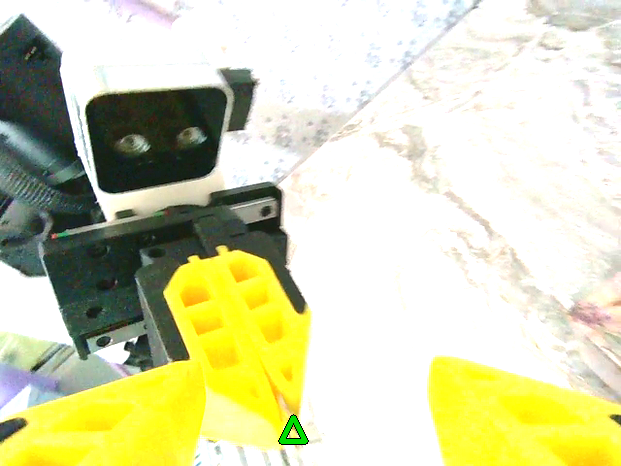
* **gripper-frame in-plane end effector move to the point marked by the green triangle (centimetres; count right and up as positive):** [-1, -3]
